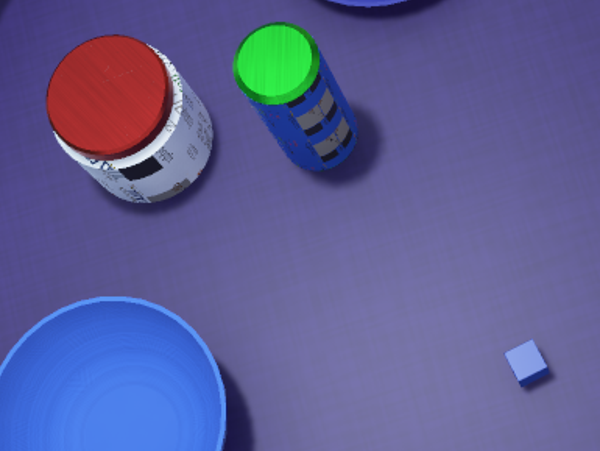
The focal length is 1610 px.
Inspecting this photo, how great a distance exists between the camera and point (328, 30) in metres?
1.102

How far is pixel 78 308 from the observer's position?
102.2 cm

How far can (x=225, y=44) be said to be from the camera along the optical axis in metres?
1.116

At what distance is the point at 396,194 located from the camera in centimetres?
105.8

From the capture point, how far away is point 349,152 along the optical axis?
3.499ft

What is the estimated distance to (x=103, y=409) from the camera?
1056mm

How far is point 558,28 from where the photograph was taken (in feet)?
3.499

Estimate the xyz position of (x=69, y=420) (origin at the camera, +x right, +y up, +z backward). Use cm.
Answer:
(-14.9, -12.6, -105.7)

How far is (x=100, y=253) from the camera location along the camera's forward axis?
1092mm

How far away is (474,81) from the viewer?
1069mm
